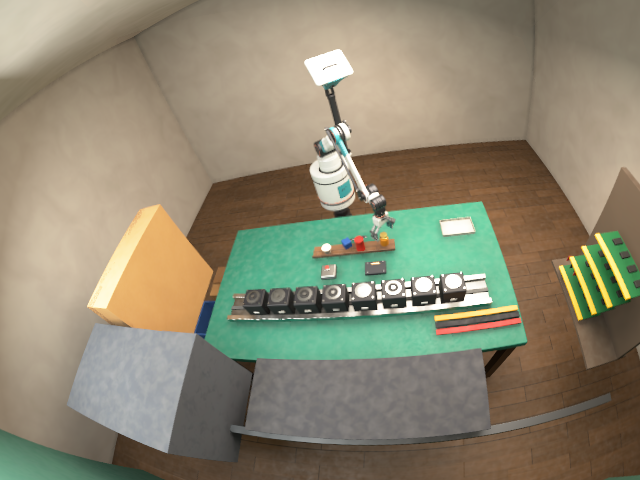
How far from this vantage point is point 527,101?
9.689ft

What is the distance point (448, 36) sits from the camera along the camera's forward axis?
258.0cm

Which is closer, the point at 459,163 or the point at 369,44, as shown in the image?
the point at 369,44

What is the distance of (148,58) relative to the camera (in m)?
2.936

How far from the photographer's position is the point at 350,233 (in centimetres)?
204.2

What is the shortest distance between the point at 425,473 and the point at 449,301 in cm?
122.3

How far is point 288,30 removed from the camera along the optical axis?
2741 mm

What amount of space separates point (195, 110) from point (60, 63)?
91.35 inches

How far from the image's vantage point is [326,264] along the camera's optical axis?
1.918 metres

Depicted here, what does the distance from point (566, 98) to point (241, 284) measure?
3.606 m

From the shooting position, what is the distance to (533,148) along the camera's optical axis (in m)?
3.198

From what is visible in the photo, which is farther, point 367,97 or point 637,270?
point 367,97

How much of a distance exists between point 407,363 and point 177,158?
381.1 centimetres

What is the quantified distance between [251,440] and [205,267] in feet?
4.553

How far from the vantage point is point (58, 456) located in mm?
865

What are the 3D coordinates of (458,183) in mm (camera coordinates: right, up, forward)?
(1589, 648, 3145)

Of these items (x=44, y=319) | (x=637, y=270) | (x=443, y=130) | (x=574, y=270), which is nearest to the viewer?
(x=637, y=270)

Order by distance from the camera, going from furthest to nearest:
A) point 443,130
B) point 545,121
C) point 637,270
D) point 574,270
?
point 443,130 > point 545,121 > point 574,270 > point 637,270

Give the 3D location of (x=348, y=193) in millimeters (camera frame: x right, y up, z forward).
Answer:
(218, 355, 2262)

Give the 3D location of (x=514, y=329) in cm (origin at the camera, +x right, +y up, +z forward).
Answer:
(102.1, -47.0, 129.3)

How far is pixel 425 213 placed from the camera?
1.984 meters

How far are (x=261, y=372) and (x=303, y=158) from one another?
3301 mm

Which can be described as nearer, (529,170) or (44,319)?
(44,319)
